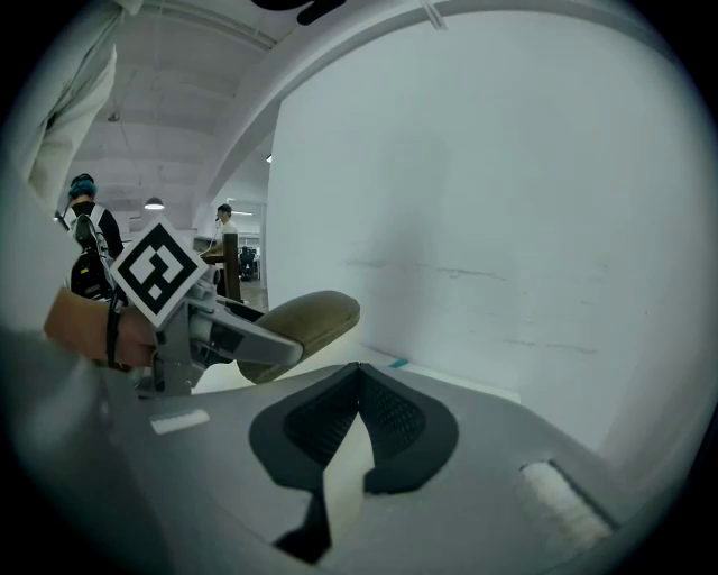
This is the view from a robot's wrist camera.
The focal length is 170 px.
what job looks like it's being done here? a second gripper is holding a rounded brownish object near a white surface, maybe to move it or hand it over.
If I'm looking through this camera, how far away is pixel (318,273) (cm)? 63.5 cm
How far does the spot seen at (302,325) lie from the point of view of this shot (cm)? 16.9 cm
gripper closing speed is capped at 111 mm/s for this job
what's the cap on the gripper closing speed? 111 mm/s
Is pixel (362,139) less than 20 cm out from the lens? no
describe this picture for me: a fisheye view from a gripper with black jaws shows another gripper with a black and white square tag by a rounded brownish object, with a white wall and two people in the background.
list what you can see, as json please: ["black gripper jaws", "second grey gripper", "black and white square tag", "rounded brownish object", "person's arm", "white wall", "two people in the background", "hanging lamp"]
